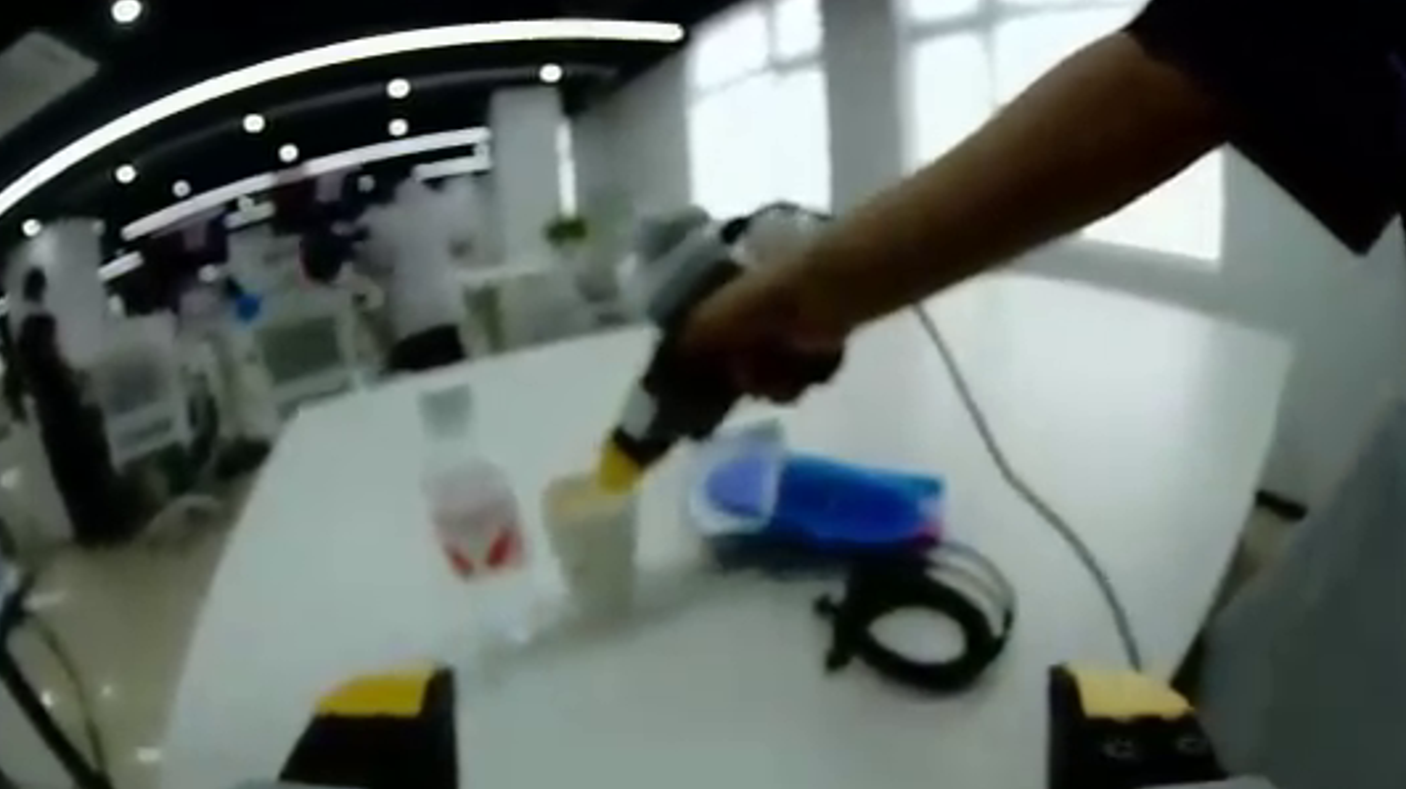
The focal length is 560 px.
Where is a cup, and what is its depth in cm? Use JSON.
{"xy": [591, 520], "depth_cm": 33.1}
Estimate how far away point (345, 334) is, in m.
1.930
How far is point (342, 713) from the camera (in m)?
0.075
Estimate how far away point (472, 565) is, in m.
0.303
